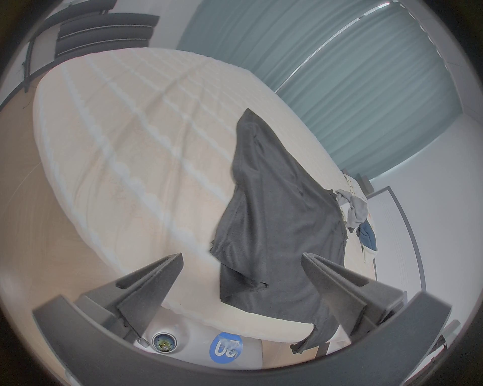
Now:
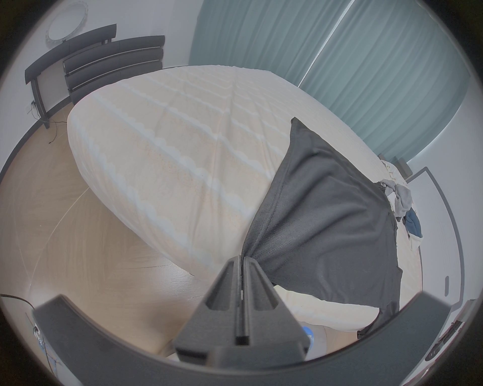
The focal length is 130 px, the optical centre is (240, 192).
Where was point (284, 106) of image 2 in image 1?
[241, 99]
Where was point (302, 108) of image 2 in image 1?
[262, 105]
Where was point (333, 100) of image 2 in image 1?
[307, 110]
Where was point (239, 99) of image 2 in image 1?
[188, 82]
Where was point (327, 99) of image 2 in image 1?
[301, 109]
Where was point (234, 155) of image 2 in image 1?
[144, 128]
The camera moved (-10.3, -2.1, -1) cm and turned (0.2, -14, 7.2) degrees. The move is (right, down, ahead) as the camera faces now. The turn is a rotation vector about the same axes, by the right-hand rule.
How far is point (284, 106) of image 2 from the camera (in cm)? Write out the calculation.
In image 1: (241, 99)
Lens distortion: too large to triangulate
Depth by eye ≈ 41.1 cm
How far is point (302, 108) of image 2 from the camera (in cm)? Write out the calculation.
In image 1: (262, 105)
Lens distortion: too large to triangulate
Depth by eye ≈ 49.4 cm
